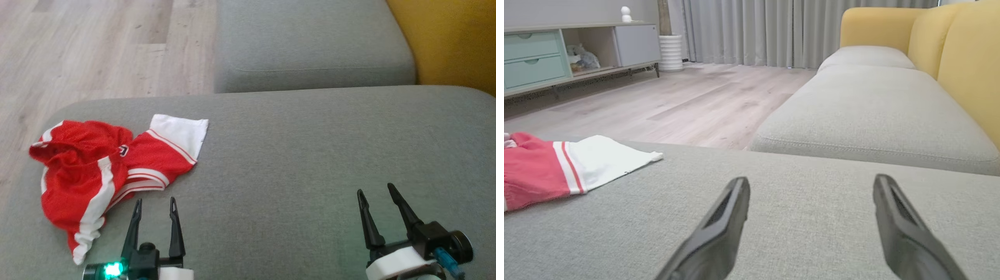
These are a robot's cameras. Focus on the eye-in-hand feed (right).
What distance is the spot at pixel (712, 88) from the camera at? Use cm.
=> 277.4 cm.
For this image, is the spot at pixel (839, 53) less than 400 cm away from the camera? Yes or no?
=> Yes.
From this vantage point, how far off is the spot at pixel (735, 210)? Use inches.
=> 3.7 in.
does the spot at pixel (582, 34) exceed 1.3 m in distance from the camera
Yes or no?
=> Yes.
